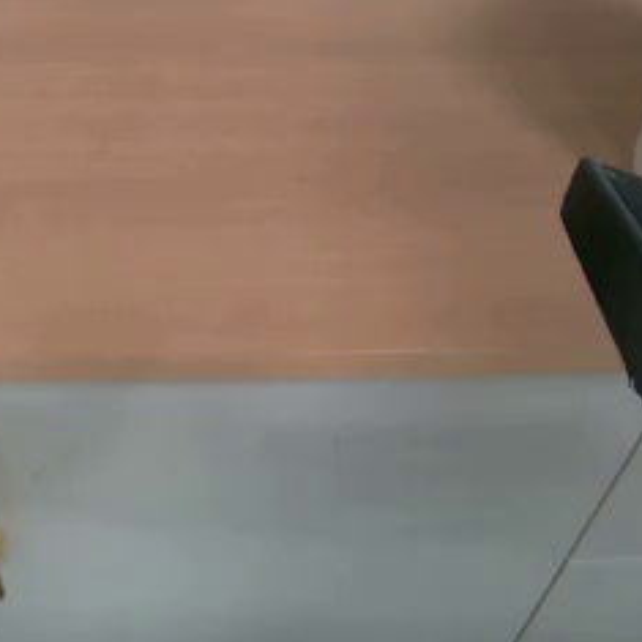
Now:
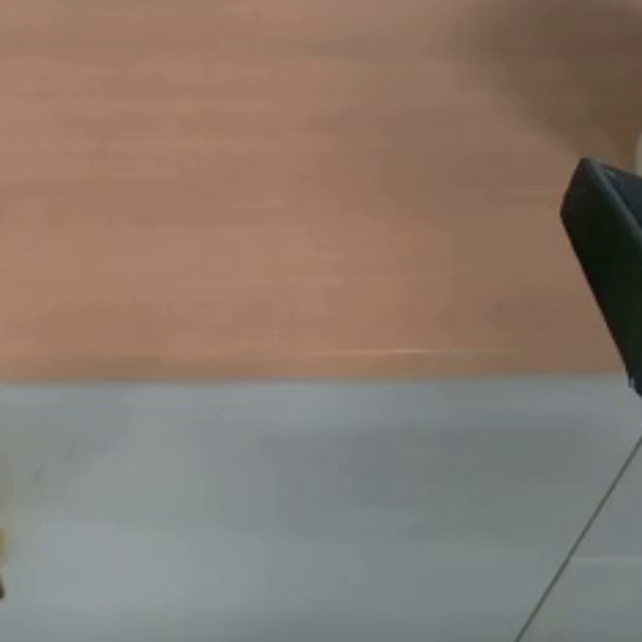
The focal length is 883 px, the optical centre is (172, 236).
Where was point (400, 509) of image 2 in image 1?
[399, 509]
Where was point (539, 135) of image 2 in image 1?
[538, 135]
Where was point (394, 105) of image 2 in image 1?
[393, 106]
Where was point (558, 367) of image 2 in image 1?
[557, 367]
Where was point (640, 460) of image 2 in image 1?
[639, 459]
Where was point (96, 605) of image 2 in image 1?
[96, 605]
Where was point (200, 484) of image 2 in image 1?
[200, 484]
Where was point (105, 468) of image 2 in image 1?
[105, 468]
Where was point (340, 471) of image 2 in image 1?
[339, 471]
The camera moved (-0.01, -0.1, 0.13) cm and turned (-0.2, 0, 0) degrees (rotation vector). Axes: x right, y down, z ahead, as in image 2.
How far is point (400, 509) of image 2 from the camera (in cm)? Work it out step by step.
In image 1: (399, 509)
Lens distortion: small
Corrected for the turn = (399, 509) rotated by (0.2, 0, 0) degrees = (399, 506)
Disparity in y = 506 - 509 = -3 px, too small to triangulate
Depth by eye: about 47.8 cm
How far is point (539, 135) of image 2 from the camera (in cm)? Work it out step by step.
In image 1: (538, 135)
Lens distortion: small
Corrected for the turn = (538, 135) rotated by (0.2, 0, 0) degrees = (538, 132)
Disparity in y = 132 - 135 = -3 px, too small to triangulate
Depth by eye: about 49.1 cm
